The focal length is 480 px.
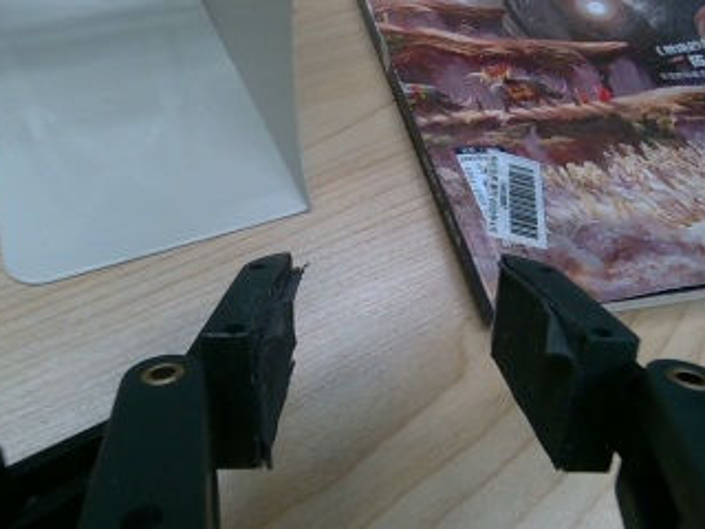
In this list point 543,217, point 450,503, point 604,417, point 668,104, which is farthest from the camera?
point 668,104

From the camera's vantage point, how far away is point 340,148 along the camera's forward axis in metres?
0.170

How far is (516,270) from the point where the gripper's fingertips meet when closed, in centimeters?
3.3

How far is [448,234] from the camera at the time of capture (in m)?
0.157

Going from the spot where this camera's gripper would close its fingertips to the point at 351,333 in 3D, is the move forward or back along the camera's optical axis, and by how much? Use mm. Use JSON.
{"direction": "forward", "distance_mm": 18}

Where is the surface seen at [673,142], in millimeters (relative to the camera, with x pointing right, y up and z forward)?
(128, 49, 191)

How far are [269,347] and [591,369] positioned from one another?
0.158ft

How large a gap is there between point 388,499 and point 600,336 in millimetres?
66

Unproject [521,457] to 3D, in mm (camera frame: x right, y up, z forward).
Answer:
(43, -49, 121)

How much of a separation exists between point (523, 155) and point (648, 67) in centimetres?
10.4

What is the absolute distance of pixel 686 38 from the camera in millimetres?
231

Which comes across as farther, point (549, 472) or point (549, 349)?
point (549, 472)

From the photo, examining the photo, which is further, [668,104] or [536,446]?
[668,104]

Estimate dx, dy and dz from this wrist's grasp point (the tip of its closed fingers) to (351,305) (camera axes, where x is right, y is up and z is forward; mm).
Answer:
(-9, -4, 23)

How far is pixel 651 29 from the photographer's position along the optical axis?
234 millimetres

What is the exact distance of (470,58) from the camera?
0.658 ft

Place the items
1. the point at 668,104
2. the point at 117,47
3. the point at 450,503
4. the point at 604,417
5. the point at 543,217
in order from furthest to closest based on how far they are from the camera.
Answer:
the point at 668,104, the point at 117,47, the point at 543,217, the point at 450,503, the point at 604,417

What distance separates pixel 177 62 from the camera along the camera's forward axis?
17.9 cm

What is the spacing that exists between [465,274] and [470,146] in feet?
0.162

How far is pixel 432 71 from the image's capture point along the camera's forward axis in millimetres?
190

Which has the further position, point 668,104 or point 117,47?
point 668,104

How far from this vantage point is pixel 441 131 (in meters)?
0.171

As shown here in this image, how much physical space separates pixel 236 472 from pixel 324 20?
18.8cm

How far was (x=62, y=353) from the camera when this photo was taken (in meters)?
0.116

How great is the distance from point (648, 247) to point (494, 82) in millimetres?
87

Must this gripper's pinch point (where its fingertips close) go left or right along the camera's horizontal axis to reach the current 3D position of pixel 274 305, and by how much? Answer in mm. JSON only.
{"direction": "left", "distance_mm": 22}

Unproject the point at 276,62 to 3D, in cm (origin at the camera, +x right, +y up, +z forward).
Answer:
(-2.3, 6.1, 14.3)
